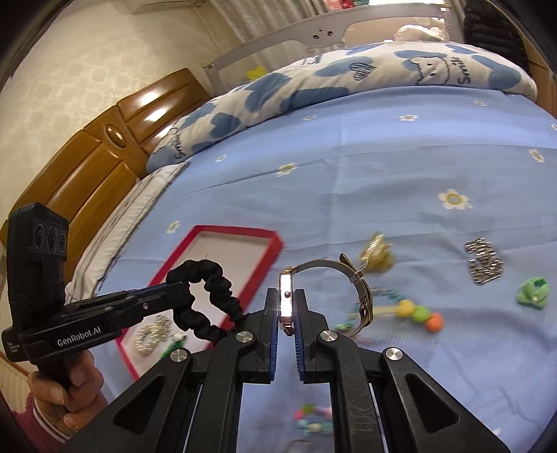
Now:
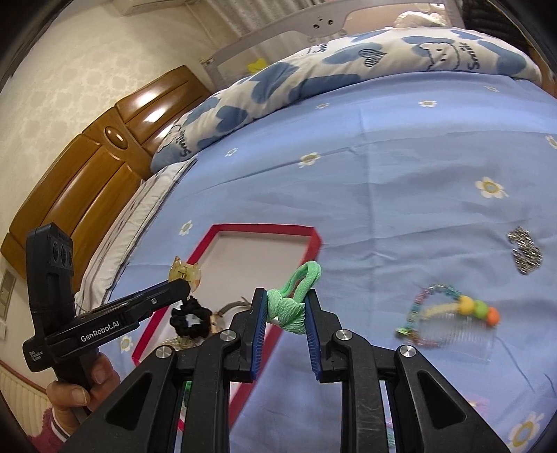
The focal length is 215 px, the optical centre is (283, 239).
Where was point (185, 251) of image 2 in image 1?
[170, 248]
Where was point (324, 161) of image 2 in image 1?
[298, 172]
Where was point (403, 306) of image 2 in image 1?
[345, 306]
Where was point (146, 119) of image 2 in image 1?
[146, 119]
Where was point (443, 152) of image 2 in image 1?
[411, 165]
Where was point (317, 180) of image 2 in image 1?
[289, 189]
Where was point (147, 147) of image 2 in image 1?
[144, 147]
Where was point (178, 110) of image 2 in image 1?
[177, 112]
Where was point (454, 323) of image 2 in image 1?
[393, 324]
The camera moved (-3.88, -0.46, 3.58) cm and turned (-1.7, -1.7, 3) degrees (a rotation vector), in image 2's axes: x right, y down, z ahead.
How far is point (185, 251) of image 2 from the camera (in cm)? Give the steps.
Same point in image 1: (170, 248)
Lens distortion: too large to triangulate
Depth by eye ≈ 41.3 cm
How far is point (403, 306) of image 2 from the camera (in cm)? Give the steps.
Same point in image 1: (345, 306)
Lens distortion: too large to triangulate
Depth by eye ≈ 17.3 cm
